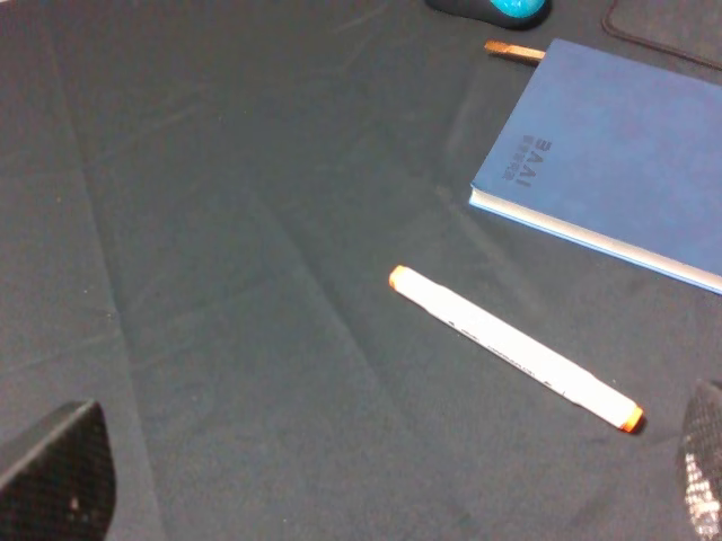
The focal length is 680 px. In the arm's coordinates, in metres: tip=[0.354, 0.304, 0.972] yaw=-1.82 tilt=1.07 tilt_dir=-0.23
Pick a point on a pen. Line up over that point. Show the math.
Pen: at (513, 351)
Going straight down, the gripper lands: below the picture
Offset right in the picture ~ 0.073 m
Offset up in the picture ~ 0.148 m
Picture right, in the arm's axes = (cos(yaw), sin(yaw)) = (cos(-1.82), sin(-1.82)) = (-0.247, -0.969)
Picture up, in the arm's axes = (-sin(yaw), cos(yaw)) = (0.969, -0.247)
Move = offset right * picture right + offset up * picture up = 0.073 * (-0.247, -0.969) + 0.148 * (0.969, -0.247) = (0.125, -0.107) m
New position = tip + move = (0.354, 0.304) + (0.125, -0.107) = (0.479, 0.197) m
Distance to move = sqrt(0.125**2 + (-0.107)**2) = 0.165 m
Lined up before the move (within 0.02 m)? 0.165 >= 0.02, so no
